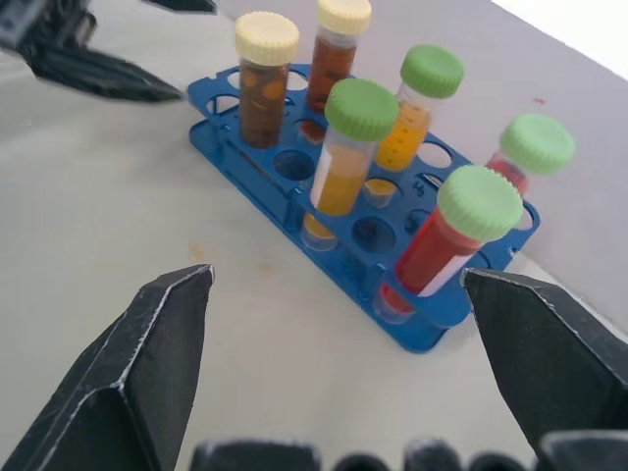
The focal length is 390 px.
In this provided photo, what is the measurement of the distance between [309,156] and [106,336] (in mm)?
214

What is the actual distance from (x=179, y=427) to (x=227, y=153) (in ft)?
0.745

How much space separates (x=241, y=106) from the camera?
9.46 inches

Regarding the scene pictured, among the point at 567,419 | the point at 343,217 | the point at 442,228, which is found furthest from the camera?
the point at 343,217

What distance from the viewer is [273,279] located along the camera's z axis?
0.841 ft

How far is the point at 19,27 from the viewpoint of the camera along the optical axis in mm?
209

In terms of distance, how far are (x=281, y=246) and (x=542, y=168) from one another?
0.534ft

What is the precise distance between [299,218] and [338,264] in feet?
0.132

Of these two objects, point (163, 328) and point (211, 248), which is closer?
point (163, 328)

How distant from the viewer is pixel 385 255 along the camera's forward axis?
227 millimetres

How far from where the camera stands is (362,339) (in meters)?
0.245

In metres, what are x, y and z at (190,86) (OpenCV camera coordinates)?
(-0.085, -0.107, 0.278)

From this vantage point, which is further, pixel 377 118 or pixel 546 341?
pixel 377 118

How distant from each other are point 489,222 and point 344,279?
11.5 centimetres

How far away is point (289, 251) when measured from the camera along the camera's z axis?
0.271 metres

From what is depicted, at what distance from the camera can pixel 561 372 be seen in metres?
0.067

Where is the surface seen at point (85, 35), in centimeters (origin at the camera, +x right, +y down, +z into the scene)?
(-14.6, -13.1, 25.1)

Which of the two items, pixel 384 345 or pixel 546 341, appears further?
pixel 384 345

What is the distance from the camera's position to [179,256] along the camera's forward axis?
0.252 metres

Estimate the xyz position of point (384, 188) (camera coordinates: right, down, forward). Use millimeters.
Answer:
(50, -31, 260)

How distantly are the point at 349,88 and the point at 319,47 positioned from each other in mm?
84

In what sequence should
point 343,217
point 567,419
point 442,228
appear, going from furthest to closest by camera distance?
point 343,217 > point 442,228 > point 567,419

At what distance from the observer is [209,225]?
27.0cm
